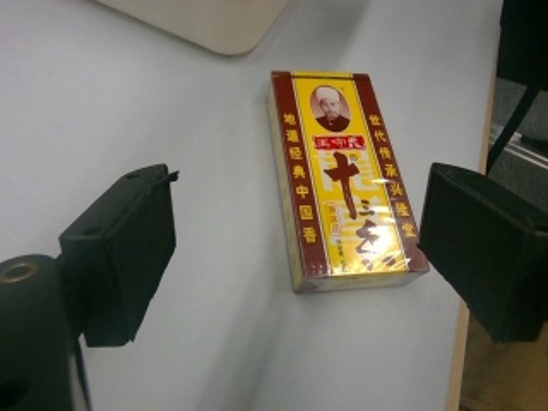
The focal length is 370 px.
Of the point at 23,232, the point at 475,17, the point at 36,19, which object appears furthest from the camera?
the point at 475,17

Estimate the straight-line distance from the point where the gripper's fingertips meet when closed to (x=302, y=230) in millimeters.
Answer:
58

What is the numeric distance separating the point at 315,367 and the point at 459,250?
0.103m

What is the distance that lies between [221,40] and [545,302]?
211mm

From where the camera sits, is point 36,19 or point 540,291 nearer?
point 540,291

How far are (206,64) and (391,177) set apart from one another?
5.34 inches

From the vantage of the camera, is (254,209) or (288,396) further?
(254,209)

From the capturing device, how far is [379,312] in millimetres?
175

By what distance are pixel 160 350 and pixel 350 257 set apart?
8.8cm

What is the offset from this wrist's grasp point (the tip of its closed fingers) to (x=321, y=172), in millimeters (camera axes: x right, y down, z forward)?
(18, -12, 72)

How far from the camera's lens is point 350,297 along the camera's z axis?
17.6 cm

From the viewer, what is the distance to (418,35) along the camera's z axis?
0.286 meters

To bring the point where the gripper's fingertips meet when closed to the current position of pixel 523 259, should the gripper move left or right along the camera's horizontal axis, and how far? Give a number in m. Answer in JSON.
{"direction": "right", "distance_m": 0.037}

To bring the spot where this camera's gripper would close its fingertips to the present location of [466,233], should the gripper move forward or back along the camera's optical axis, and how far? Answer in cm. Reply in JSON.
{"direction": "back", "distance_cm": 3.3}

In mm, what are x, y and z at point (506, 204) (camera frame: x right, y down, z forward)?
(43, 0, 68)

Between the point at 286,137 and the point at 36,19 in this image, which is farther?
the point at 36,19

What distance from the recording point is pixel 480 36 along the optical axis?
29.8 cm

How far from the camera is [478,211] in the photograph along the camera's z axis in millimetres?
71

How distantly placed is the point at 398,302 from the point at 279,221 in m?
0.070

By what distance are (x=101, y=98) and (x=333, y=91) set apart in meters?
0.130

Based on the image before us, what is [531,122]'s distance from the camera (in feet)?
4.426

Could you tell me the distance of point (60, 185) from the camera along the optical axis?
7.09 inches

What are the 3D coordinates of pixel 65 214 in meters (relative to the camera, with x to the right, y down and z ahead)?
(-0.097, 0.004, 0.174)

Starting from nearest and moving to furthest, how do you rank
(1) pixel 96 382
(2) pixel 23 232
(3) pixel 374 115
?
(1) pixel 96 382 → (2) pixel 23 232 → (3) pixel 374 115

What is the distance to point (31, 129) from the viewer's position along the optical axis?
19.3 centimetres

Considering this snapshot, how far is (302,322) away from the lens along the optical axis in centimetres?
16.7

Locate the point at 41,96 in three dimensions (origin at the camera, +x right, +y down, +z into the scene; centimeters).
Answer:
(-12.7, -6.0, 20.3)
